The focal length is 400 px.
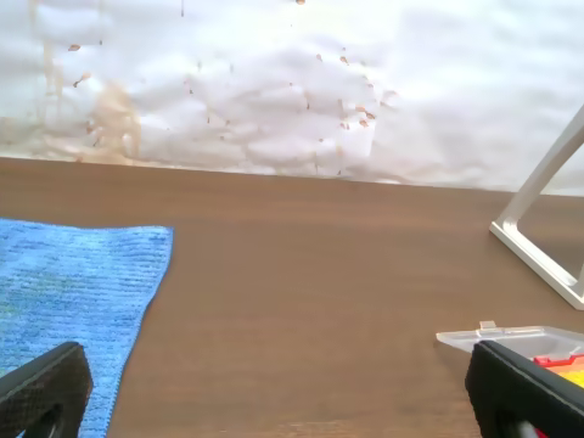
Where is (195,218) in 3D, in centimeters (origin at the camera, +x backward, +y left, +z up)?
(-47.7, 11.9, 0.1)

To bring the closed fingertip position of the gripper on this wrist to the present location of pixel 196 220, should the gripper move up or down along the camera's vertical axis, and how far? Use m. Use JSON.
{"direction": "up", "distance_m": 0.034}

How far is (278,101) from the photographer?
1.906 feet

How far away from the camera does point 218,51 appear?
53.6cm

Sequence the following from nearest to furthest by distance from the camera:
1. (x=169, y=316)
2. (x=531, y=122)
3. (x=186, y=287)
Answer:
1. (x=169, y=316)
2. (x=186, y=287)
3. (x=531, y=122)

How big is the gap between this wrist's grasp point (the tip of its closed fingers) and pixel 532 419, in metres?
0.05

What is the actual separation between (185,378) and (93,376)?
0.07 m

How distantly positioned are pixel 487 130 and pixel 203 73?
464mm

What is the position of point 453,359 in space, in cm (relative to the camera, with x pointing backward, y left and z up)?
(-34.6, -13.8, -12.1)

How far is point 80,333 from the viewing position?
0.30 m

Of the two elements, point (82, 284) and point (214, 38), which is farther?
point (214, 38)

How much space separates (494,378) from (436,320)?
1.062ft

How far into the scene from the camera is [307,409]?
280 mm

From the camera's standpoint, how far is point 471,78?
62.1 centimetres

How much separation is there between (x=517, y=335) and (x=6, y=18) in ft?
2.23

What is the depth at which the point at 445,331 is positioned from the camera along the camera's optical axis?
1.234ft

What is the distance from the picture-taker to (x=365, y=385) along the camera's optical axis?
30.7cm

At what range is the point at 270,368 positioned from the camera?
1.003 feet

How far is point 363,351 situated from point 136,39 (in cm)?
47.2

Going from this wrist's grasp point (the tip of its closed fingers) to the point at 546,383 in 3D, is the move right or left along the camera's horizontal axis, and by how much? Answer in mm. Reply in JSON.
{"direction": "right", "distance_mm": 51}

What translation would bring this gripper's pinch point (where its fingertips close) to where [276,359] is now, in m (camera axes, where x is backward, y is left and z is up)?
(-0.218, 0.007, -0.076)

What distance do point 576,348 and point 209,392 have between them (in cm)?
32.8

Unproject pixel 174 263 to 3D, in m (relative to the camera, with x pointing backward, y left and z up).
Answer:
(-0.397, 0.120, -0.045)

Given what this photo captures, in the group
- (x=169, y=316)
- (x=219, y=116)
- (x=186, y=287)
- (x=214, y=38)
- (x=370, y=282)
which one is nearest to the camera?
(x=169, y=316)

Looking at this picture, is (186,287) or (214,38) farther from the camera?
(214,38)

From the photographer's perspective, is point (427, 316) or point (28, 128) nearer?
point (427, 316)

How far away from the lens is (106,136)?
21.97 inches
